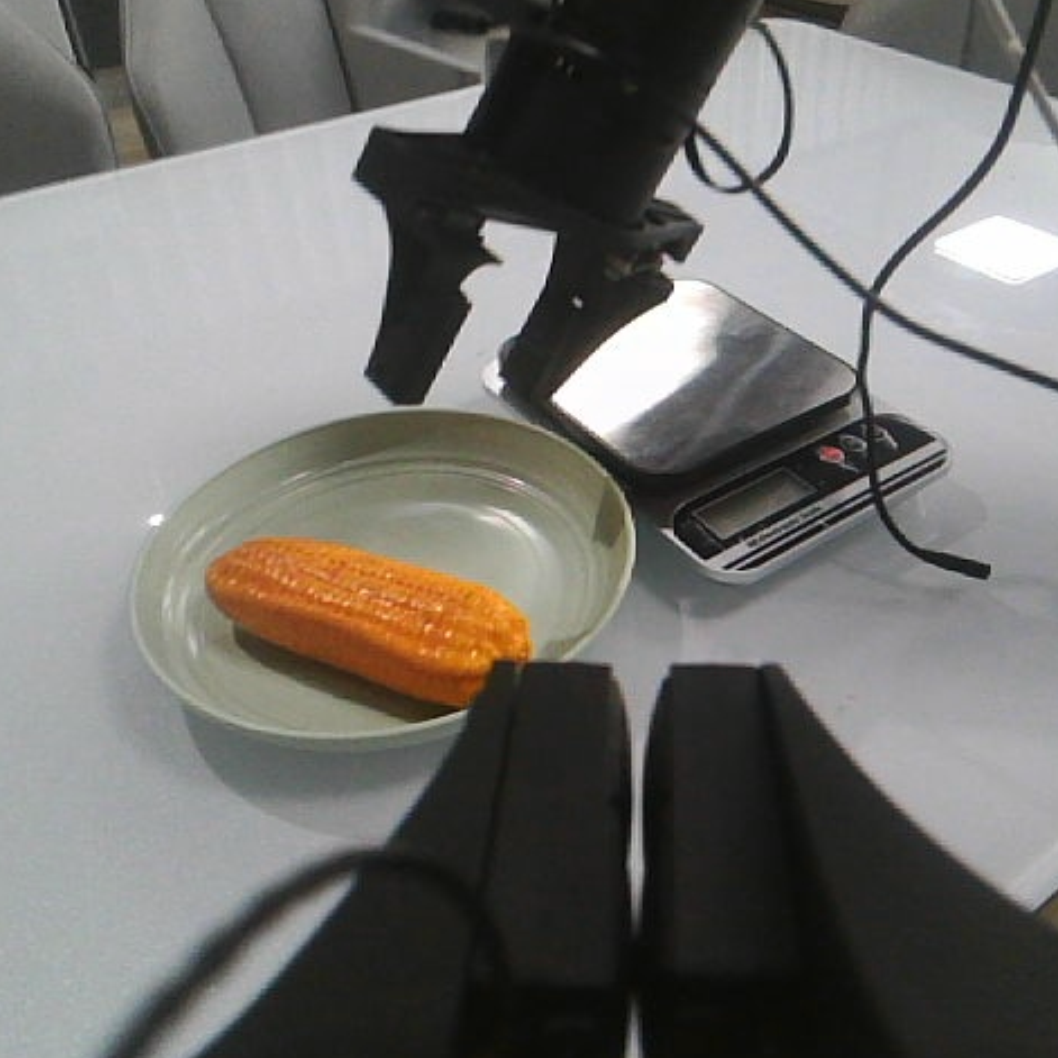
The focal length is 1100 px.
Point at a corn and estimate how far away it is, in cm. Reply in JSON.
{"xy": [369, 621], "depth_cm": 39.3}
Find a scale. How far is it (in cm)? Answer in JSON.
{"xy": [692, 376], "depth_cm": 53.0}
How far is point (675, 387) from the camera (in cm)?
52.3
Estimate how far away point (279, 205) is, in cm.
78.0
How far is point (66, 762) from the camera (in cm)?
39.6
